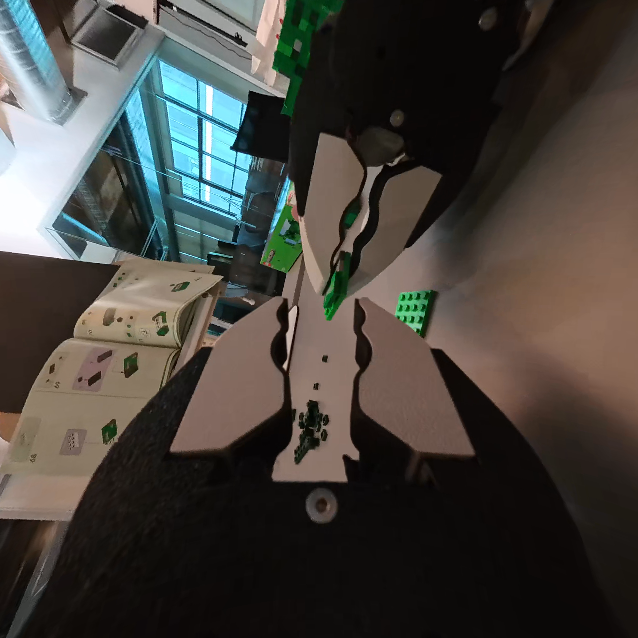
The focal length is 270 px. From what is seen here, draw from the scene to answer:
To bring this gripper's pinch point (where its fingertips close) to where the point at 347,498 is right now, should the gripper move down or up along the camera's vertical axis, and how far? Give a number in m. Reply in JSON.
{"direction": "down", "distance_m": 0.043}

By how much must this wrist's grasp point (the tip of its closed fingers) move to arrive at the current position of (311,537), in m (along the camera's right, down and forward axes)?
(-0.002, 0.046, -0.098)

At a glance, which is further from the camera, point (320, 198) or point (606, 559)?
point (320, 198)

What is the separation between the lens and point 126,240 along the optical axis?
4.799 m

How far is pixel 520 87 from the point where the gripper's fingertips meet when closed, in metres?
0.167

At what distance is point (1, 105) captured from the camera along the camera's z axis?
92.34 inches

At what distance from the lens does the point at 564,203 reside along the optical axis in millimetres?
113

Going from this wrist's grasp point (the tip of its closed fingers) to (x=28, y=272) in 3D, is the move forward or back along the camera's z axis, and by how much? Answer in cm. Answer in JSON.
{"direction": "forward", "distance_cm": 35.1}

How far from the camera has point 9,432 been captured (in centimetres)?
36.7

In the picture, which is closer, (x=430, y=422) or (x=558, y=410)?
(x=430, y=422)

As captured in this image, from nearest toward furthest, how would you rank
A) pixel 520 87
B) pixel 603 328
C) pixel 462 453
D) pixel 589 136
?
pixel 462 453 → pixel 603 328 → pixel 589 136 → pixel 520 87

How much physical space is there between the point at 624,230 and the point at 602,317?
0.102ft

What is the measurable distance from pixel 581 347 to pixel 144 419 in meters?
0.141

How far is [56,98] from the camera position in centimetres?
241.7

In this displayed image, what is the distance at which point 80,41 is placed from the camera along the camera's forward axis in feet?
8.991

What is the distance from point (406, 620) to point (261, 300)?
378.0 cm

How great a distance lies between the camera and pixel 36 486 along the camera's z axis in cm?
274.2

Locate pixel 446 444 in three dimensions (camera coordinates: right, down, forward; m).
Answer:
(0.031, 0.030, 0.064)

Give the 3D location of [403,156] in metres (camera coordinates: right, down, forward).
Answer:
(0.047, -0.092, 0.151)

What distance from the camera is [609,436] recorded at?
82 mm

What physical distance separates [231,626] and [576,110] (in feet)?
0.664

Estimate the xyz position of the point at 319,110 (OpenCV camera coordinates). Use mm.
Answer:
(0, -96, 123)

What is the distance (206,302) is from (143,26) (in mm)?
4606

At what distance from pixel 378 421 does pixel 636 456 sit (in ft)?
0.251

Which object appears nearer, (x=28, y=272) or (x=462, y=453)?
(x=462, y=453)

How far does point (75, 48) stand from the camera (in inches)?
108.02

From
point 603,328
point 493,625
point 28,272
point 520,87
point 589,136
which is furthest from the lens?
point 28,272
